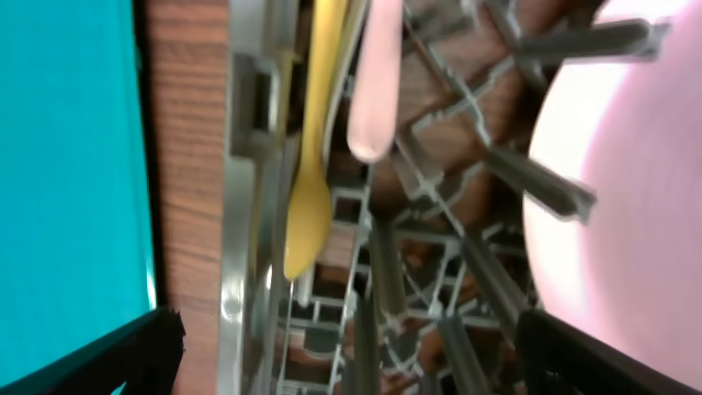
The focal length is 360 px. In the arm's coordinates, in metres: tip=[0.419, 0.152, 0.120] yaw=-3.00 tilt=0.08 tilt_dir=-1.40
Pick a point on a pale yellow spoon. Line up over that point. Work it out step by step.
Pale yellow spoon: pixel (310, 199)
Going straight down, the gripper lands at: (349, 200)
Error right in the picture: about -0.017 m
Error up in the picture: about 0.010 m
Picture right, in the arm's axes = (cos(yaw), sin(yaw)) = (cos(-3.00), sin(-3.00)) = (-0.990, -0.141)
Picture up, in the arm's axes = (-sin(yaw), cos(yaw)) = (0.141, -0.990)
Move = error right * picture right + error up * picture up = -0.017 * (-0.990, -0.141) + 0.010 * (0.141, -0.990) = (0.018, -0.008) m
New position = tip + move = (0.419, 0.152) + (0.018, -0.008) = (0.437, 0.144) m
Length of the move = sqrt(0.018^2 + (-0.008)^2) = 0.01970 m
Lined up already (within 0.02 m)? 0.01970 < 0.02, so yes
